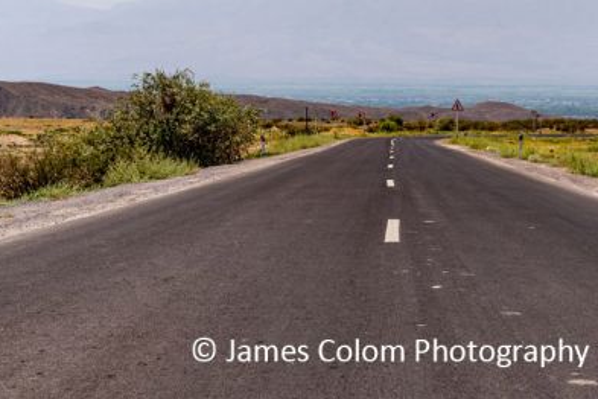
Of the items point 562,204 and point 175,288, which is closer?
point 175,288

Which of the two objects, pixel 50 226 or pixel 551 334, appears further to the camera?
pixel 50 226

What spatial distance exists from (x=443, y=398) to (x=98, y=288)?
3.92m

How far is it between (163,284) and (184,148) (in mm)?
21102

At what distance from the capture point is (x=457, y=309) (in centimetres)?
598

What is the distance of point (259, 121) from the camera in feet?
113

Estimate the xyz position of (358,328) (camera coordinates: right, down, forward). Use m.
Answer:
(0.42, 0.90, 5.53)

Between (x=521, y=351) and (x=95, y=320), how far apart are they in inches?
121

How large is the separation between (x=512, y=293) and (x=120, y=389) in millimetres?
3470

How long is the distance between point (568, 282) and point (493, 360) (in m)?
2.53

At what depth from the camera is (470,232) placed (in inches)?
400

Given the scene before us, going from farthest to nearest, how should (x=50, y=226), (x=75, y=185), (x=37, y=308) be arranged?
(x=75, y=185) > (x=50, y=226) > (x=37, y=308)

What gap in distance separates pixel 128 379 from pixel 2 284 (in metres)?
3.39

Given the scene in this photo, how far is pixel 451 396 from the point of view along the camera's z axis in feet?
13.6

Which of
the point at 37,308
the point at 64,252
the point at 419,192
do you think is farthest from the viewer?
the point at 419,192

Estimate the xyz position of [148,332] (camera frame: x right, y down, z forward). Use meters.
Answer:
(-1.02, 0.91, 5.59)

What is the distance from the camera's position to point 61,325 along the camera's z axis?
5.88 meters

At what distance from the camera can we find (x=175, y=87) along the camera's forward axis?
27.7m

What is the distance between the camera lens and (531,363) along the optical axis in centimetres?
467

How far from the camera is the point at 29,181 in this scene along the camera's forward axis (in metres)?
19.0

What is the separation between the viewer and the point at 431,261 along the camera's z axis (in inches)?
320

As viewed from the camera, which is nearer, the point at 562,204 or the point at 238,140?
the point at 562,204

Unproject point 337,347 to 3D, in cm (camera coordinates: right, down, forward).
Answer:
(25, 95, 509)
